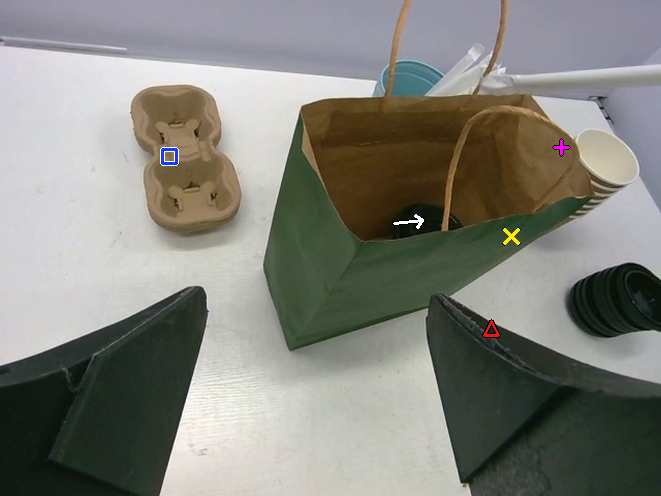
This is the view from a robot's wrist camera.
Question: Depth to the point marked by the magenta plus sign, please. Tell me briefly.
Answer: About 33.5 cm.

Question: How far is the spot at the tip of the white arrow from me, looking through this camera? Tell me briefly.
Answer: 43.8 cm.

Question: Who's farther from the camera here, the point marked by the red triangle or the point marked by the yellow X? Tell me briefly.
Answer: The point marked by the yellow X is further away.

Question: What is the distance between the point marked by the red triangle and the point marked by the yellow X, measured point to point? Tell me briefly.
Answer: The distance is about 24.1 cm.

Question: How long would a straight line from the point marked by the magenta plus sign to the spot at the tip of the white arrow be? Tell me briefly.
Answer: About 14.8 cm apart.

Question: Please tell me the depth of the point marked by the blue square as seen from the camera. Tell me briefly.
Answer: 49.0 cm from the camera.

